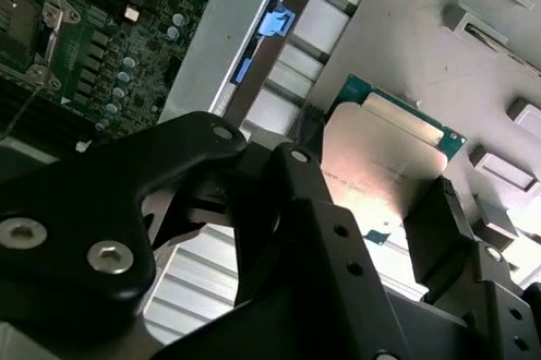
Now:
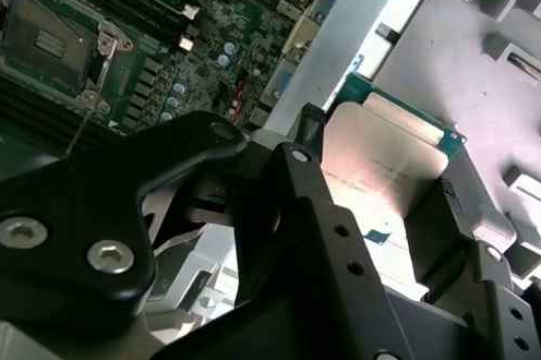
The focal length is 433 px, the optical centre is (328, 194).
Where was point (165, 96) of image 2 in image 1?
[116, 71]
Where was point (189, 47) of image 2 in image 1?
[135, 17]
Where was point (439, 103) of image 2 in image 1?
[400, 79]
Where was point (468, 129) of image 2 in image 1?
[431, 105]
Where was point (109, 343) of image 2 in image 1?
on the gripper
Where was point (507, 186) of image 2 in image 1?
[473, 165]
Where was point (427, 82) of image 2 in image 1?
[386, 56]
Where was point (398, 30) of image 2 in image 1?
[355, 2]
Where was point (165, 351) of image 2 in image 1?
on the gripper
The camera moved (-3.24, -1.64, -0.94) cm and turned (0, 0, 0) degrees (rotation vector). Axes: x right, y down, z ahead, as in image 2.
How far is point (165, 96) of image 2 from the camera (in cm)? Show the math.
In image 1: (116, 71)
Lens distortion: small
Without the rotation = (116, 71) rotated by (0, 0, 0) degrees = (116, 71)
Shift in x = 116 - 165 = -49 px
Pixels from centre = 116 - 328 = -212 px
Depth = (focal length × move right - pixels from centre × move ahead) / shift = (433 × (-3.24) - (-212) × (-0.94)) / (-49) = (-1402.92 - 199.28) / (-49) = -1602.2 / (-49) = 32.7 cm
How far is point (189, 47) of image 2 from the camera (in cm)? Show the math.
In image 1: (135, 17)
Lens distortion: small
Without the rotation = (135, 17) rotated by (0, 0, 0) degrees = (135, 17)
Shift in x = 135 - 189 = -54 px
Pixels from centre = 135 - 328 = -193 px
Depth = (focal length × move right - pixels from centre × move ahead) / shift = (433 × (-3.24) - (-193) × (-0.94)) / (-54) = (-1402.92 - 181.42) / (-54) = -1584.34 / (-54) = 29.3 cm
